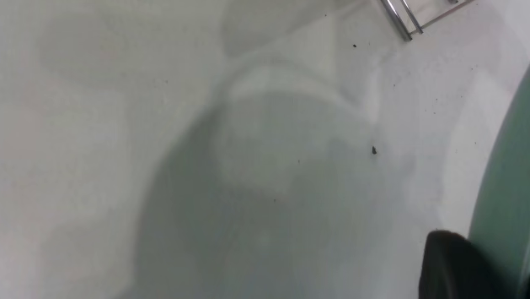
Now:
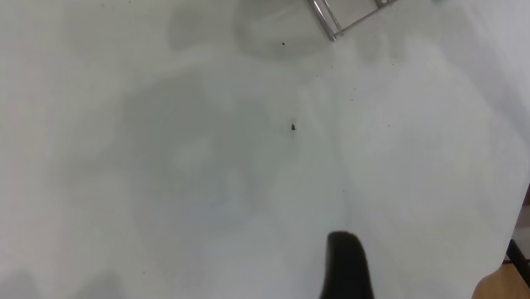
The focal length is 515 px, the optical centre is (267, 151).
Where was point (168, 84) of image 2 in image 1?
[225, 101]
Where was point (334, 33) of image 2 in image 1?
[410, 31]
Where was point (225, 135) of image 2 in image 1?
[297, 165]
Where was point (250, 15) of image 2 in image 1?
[315, 11]
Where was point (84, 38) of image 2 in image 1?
[117, 43]
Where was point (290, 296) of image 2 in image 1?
out of view
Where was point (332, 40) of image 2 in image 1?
[407, 40]
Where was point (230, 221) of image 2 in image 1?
[311, 280]
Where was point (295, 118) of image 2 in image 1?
[375, 139]
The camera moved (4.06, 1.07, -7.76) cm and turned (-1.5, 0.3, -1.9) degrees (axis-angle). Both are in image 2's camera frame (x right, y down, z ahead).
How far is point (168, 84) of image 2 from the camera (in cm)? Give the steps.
In image 1: (225, 101)
Lens distortion: small
Corrected for the turn = (225, 101) rotated by (1.5, -0.3, 1.9) degrees = (224, 86)
Parallax in x = 224 - 168 = 56 px
Pixels from centre = 224 - 267 = -43 px
Depth = (focal length * move right - pixels from centre * move ahead) / parallax = (515 * 4.06 - (-43) * (-7.76)) / 56 = (2090.9 - 333.68) / 56 = 1757.22 / 56 = 31.4 cm
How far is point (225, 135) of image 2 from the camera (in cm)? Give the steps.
In image 1: (297, 165)
Lens distortion: small
Corrected for the turn = (297, 165) rotated by (1.5, -0.3, 1.9) degrees = (294, 152)
Parallax in x = 294 - 225 = 69 px
Pixels from centre = 294 - 267 = 27 px
Depth = (focal length * move right - pixels from centre * move ahead) / parallax = (515 * 4.06 - 27 * (-7.76)) / 69 = (2090.9 - (-209.52)) / 69 = 2300.42 / 69 = 33.3 cm
